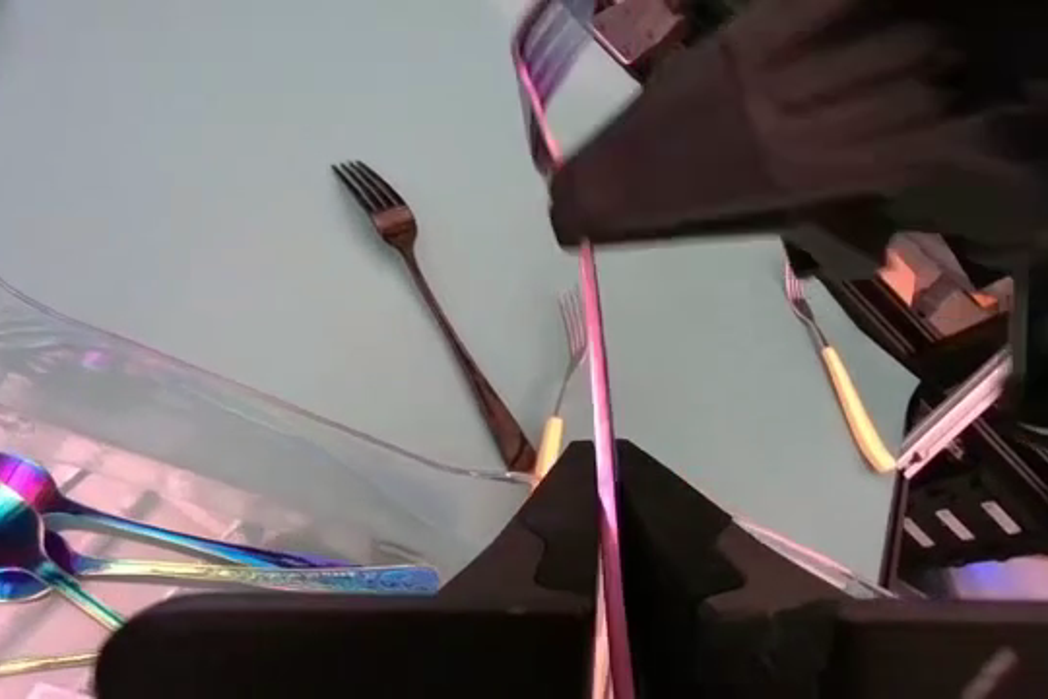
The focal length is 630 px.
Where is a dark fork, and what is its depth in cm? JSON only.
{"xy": [476, 381], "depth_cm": 35.2}
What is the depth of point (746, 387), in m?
0.471
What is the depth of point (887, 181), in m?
0.097
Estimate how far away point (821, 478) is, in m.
0.472
